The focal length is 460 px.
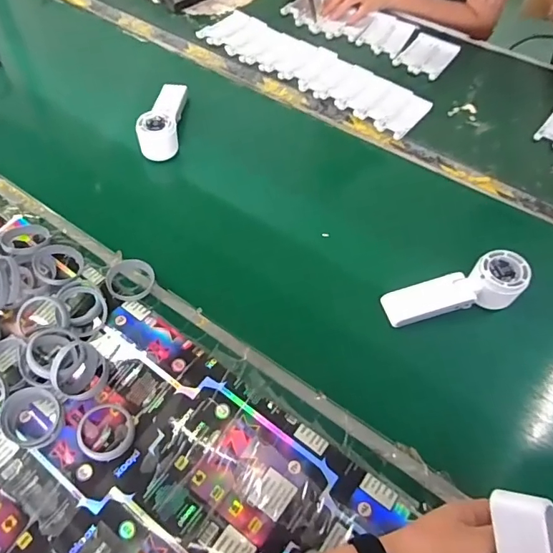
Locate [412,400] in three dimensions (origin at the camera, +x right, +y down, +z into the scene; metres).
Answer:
(0.195, 0.182, 0.678)

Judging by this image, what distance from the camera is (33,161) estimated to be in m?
1.054

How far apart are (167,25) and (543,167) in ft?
2.293

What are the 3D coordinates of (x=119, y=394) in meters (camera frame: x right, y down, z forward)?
(-0.175, 0.132, 0.494)

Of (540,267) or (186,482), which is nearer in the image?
(186,482)

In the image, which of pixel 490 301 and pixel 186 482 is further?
pixel 490 301

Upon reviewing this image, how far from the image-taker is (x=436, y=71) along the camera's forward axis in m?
0.835

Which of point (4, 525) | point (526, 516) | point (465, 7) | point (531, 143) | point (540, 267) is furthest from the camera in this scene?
point (465, 7)

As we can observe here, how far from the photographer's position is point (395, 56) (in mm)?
863

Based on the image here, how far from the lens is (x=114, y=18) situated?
0.902 m

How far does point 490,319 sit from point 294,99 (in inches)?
18.33

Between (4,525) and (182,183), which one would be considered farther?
(182,183)

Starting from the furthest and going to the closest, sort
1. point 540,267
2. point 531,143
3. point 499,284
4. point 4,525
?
point 531,143
point 540,267
point 499,284
point 4,525

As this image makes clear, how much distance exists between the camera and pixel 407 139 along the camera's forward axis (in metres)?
0.751

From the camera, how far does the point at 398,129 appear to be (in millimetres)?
756

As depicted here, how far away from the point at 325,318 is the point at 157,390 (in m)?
0.316

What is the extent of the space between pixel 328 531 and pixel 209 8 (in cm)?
93.6

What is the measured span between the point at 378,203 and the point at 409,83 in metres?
0.255

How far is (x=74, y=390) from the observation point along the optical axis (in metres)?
0.488

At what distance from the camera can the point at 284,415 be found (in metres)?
0.489

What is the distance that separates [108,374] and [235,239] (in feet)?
1.085

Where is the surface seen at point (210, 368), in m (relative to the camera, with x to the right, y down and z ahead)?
(-0.075, 0.105, 0.510)

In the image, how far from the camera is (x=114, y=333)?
52.5 centimetres
